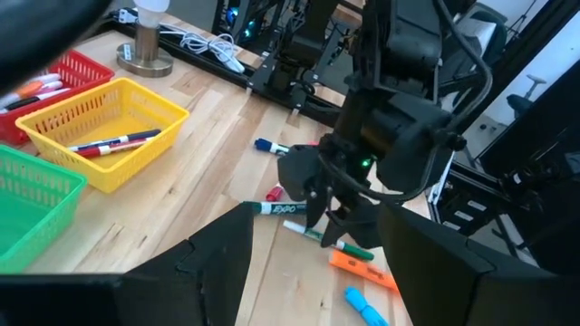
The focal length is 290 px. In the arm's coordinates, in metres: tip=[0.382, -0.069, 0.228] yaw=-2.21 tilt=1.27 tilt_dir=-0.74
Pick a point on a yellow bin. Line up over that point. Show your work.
Yellow bin: pixel (118, 110)
Where the gripper would land: below the image
Error right in the image ≈ -0.213 m
Error up in the image ≈ 0.308 m
Image right, in the arm's axes = (cos(yaw), sin(yaw)) = (cos(-2.21), sin(-2.21)) = (-0.597, -0.803)
Image up, in the arm's axes = (-sin(yaw), cos(yaw)) = (0.803, -0.597)
Move = error right × image right + error up × image up = -0.213 × (-0.597, -0.803) + 0.308 × (0.803, -0.597) = (0.374, -0.013) m
Goal = tip + move = (0.382, -0.069) + (0.374, -0.013) = (0.756, -0.082) m
Distance to move = √(0.374² + (-0.013)²) = 0.374 m
Lined up already (within 0.02 m)? 0.374 ≥ 0.02, so no
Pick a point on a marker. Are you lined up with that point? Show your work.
Marker: pixel (347, 248)
Where the gripper would land: below the image
Error right in the image ≈ 0.145 m
Error up in the image ≈ 0.172 m
Image right, in the arm's axes = (cos(yaw), sin(yaw)) = (cos(-2.21), sin(-2.21)) = (-0.597, -0.803)
Image up, in the arm's axes = (-sin(yaw), cos(yaw)) = (0.803, -0.597)
Move = error right × image right + error up × image up = 0.145 × (-0.597, -0.803) + 0.172 × (0.803, -0.597) = (0.052, -0.219) m
Goal = tip + move = (0.382, -0.069) + (0.052, -0.219) = (0.434, -0.288) m
Distance to move = √(0.052² + (-0.219)²) = 0.225 m
Lined up (within 0.02 m)? 0.225 ≥ 0.02, so no
